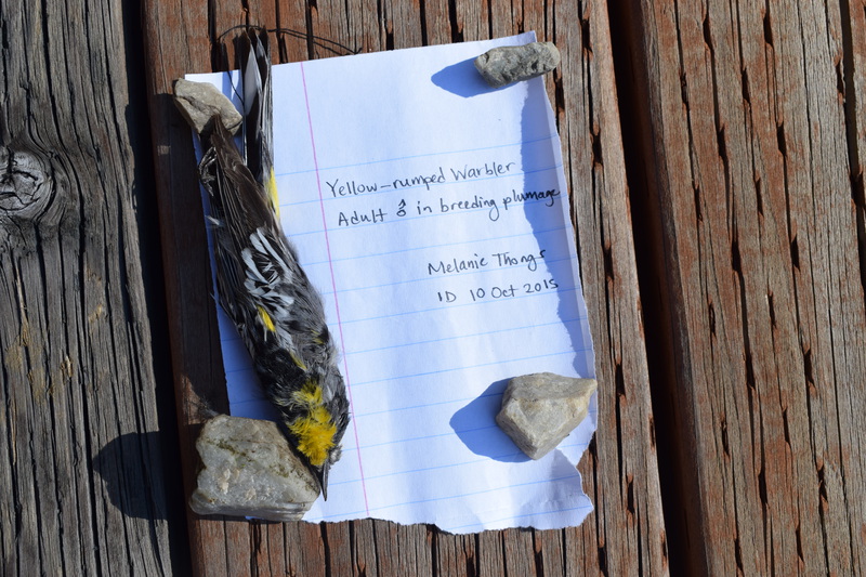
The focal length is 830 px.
Depth of the small stone at pixel column 250, row 472 from the viewer?
229 millimetres
Depth of the lined notebook paper from the viewer?
248 millimetres
Depth of the point at column 480, row 249 from the viewer?
249 millimetres
Depth of the point at column 182, row 331 from the viewer?
242 millimetres
Depth of the point at column 756, row 288 from the viewer?
250 millimetres
Depth of the point at column 541, row 271 from the viewer?
249 millimetres
